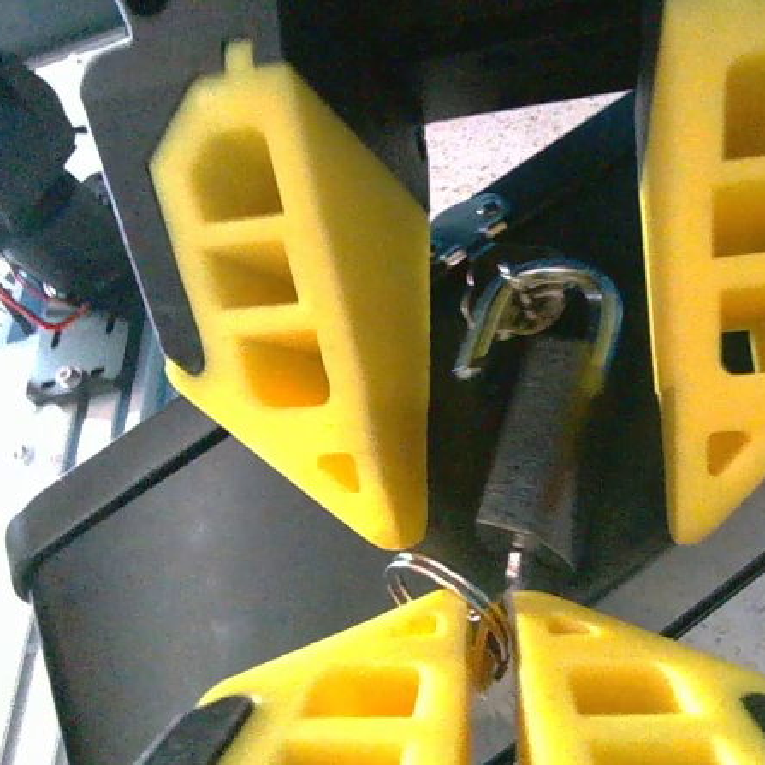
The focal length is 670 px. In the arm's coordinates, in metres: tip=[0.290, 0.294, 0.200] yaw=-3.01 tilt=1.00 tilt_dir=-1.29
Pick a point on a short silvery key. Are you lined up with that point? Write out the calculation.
Short silvery key: at (517, 562)
Spot straight below the gripper: (603, 714)
Offset right in the image ≈ 0.002 m
Offset up in the image ≈ 0.011 m
Image right, in the arm's axes = (cos(yaw), sin(yaw)) = (cos(-3.01), sin(-3.01)) = (-0.991, -0.131)
Image up, in the arm's axes = (-sin(yaw), cos(yaw)) = (0.131, -0.991)
Move = offset right · image right + offset up · image up = 0.002 · (-0.991, -0.131) + 0.011 · (0.131, -0.991) = (-0.001, -0.011) m
Goal = tip + move = (0.290, 0.294) + (-0.001, -0.011) = (0.289, 0.283) m
Distance to move = √((-0.001)² + (-0.011)²) = 0.011 m
Lined up (within 0.02 m)? 0.011 < 0.02, so yes
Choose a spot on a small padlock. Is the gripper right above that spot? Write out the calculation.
Small padlock: at (536, 430)
Spot straight below the gripper: (603, 714)
Offset right in the image ≈ 0.007 m (as if seen from straight overhead; perspective puts the point's pixel left of the landing spot)
Offset up in the image ≈ 0.031 m
Image right, in the arm's axes = (cos(yaw), sin(yaw)) = (cos(-3.01), sin(-3.01)) = (-0.991, -0.131)
Image up, in the arm's axes = (-sin(yaw), cos(yaw)) = (0.131, -0.991)
Move = offset right · image right + offset up · image up = 0.007 · (-0.991, -0.131) + 0.031 · (0.131, -0.991) = (-0.003, -0.032) m
Goal = tip + move = (0.290, 0.294) + (-0.003, -0.032) = (0.287, 0.262) m
Distance to move = √((-0.003)² + (-0.032)²) = 0.032 m
Lined up (within 0.02 m)? 0.032 ≥ 0.02, so no
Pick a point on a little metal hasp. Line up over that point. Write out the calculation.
Little metal hasp: at (478, 219)
Spot straight below the gripper: (603, 714)
Offset right in the image ≈ -0.005 m
Offset up in the image ≈ 0.087 m
Image right, in the arm's axes = (cos(yaw), sin(yaw)) = (cos(-3.01), sin(-3.01)) = (-0.991, -0.131)
Image up, in the arm's axes = (-sin(yaw), cos(yaw)) = (0.131, -0.991)
Move = offset right · image right + offset up · image up = -0.005 · (-0.991, -0.131) + 0.087 · (0.131, -0.991) = (0.016, -0.086) m
Goal = tip + move = (0.290, 0.294) + (0.016, -0.086) = (0.306, 0.208) m
Distance to move = √(0.016² + (-0.086)²) = 0.087 m
Lined up already (within 0.02 m)? 0.087 ≥ 0.02, so no
